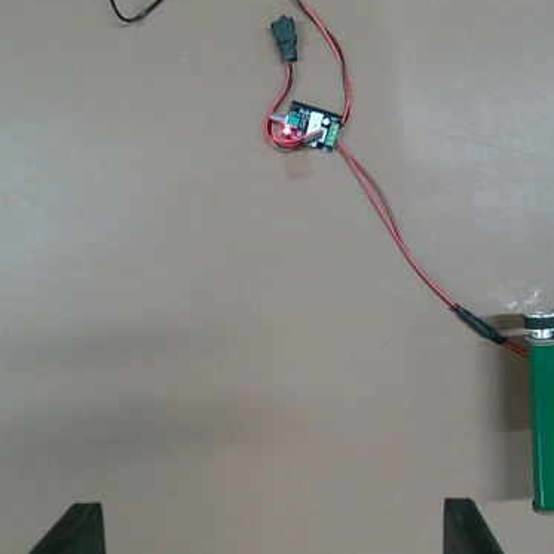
> The small circuit board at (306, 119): still ahead of the fingertips after they advance 8 inches in the direction they face? Answer yes or no.
Yes.
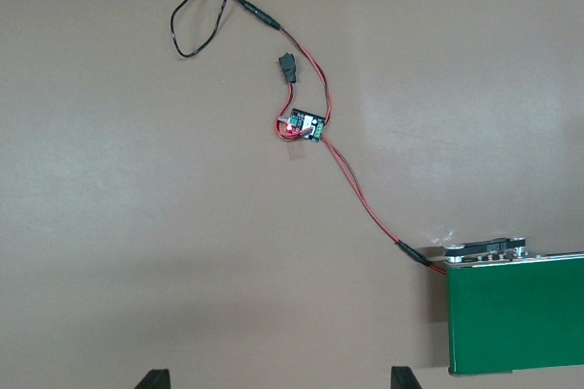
> The small circuit board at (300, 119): still ahead of the fingertips after they advance 8 inches in the direction they face? Answer yes or no.
Yes.
